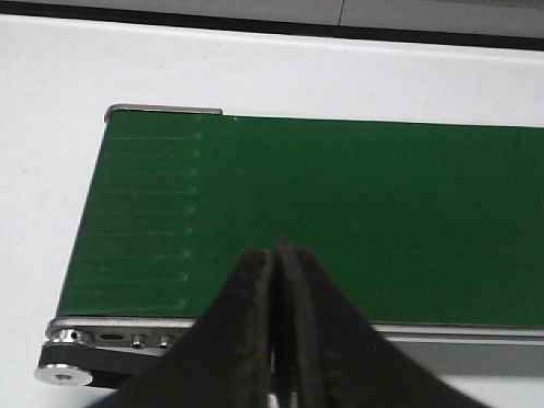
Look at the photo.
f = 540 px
front-most of point <228, 89>, point <102, 240>: point <102, 240>
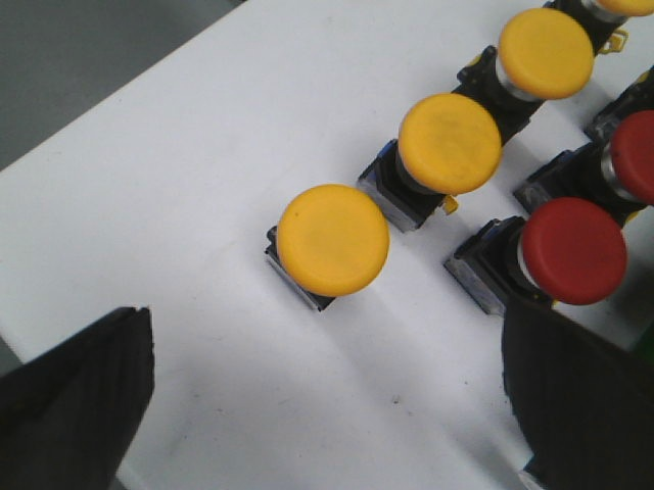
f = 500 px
front-most of point <409, 143>, point <110, 196>: point <409, 143>
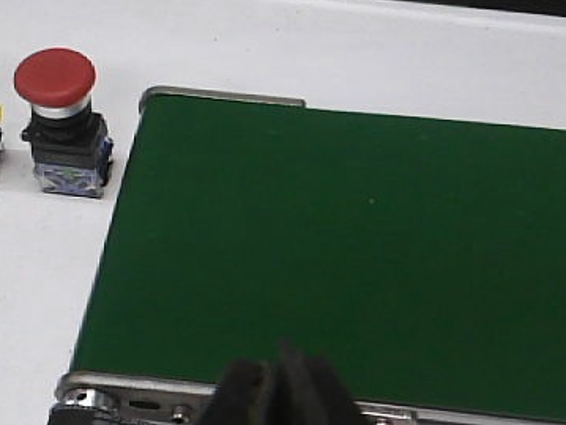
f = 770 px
front-most of point <394, 107>, point <196, 202>: point <196, 202>
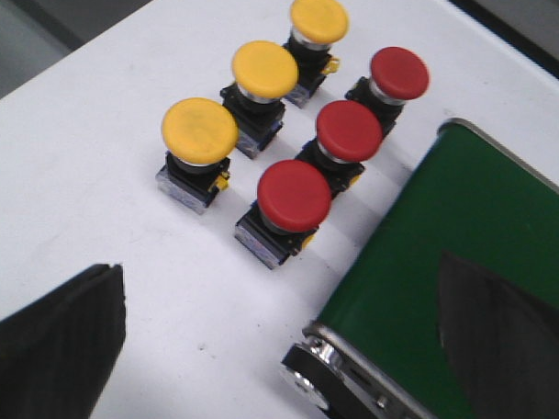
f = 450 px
front-most of point <47, 302>, point <258, 46>: point <47, 302>
